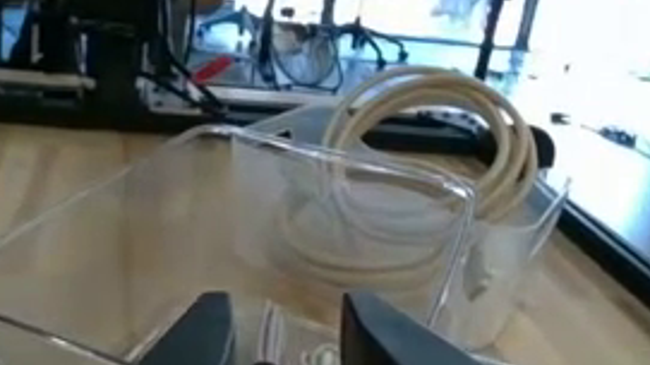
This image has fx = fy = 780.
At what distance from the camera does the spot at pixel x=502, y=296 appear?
approximately 46.5 centimetres
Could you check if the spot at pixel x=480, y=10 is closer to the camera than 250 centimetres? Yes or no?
no
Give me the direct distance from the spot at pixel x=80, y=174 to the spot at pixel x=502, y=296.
approximately 32.6 centimetres
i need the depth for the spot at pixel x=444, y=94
approximately 53.7 centimetres
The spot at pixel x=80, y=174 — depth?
approximately 59.1 centimetres
